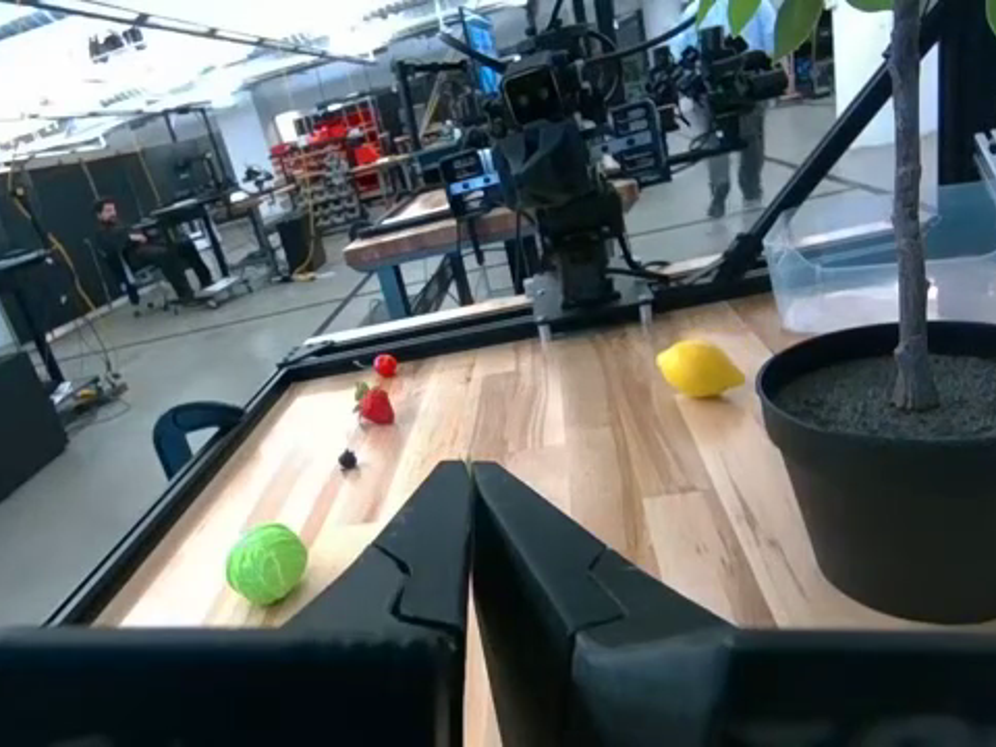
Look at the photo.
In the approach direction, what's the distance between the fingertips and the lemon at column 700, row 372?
38.3 cm
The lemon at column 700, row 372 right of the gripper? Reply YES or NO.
YES
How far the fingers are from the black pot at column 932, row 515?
23.1 cm
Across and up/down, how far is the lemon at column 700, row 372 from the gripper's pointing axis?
right by 20.1 cm; down by 11.2 cm
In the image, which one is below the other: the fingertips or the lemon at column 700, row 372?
the fingertips
